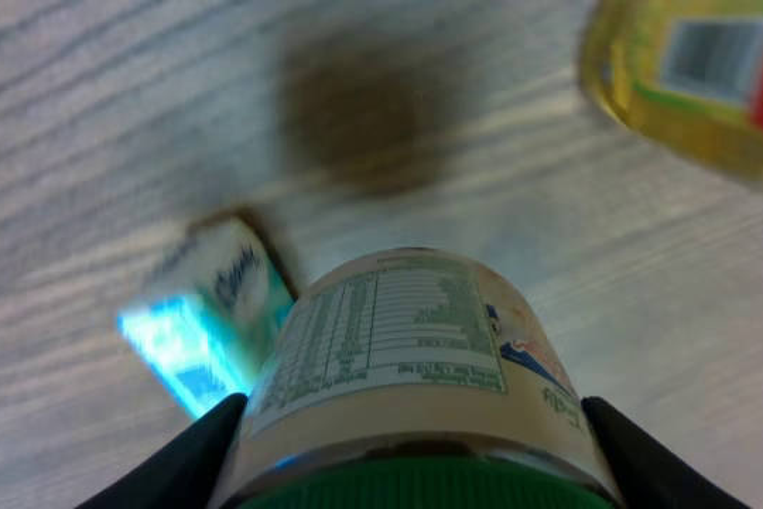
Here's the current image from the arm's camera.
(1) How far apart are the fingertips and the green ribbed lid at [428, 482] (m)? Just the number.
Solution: 0.039
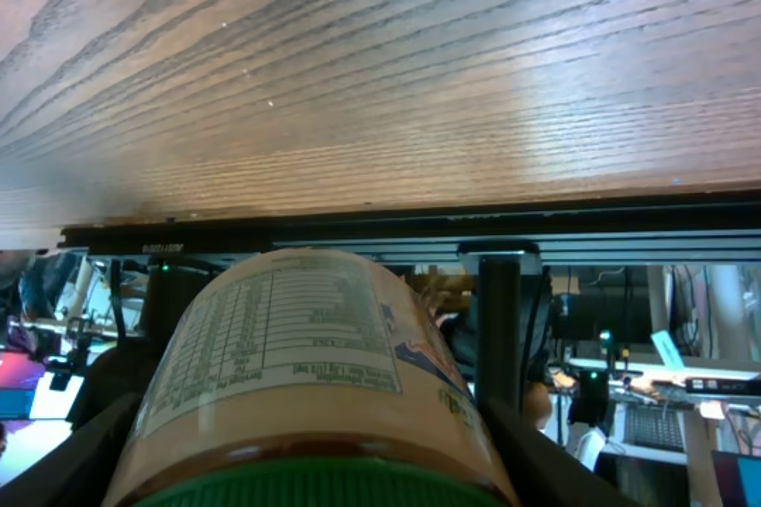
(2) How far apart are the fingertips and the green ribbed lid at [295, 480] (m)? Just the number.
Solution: 0.037
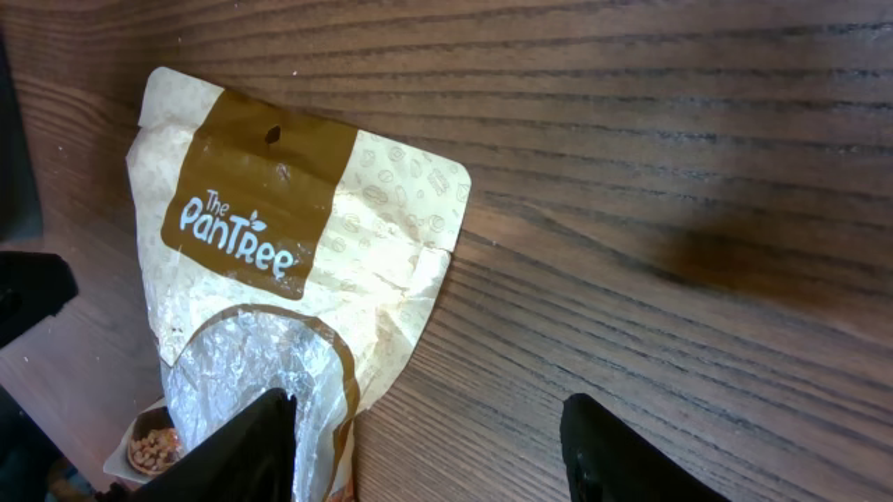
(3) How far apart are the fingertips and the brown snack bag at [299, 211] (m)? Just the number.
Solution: 0.093
